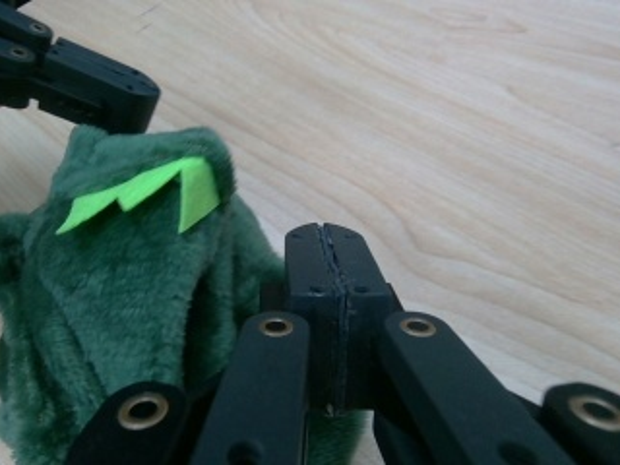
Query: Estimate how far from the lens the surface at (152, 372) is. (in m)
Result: 0.083 m
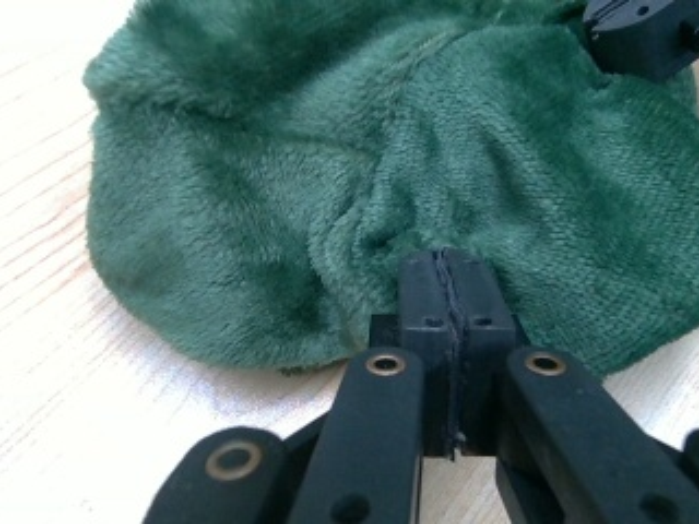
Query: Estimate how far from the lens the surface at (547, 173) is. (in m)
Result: 0.099 m
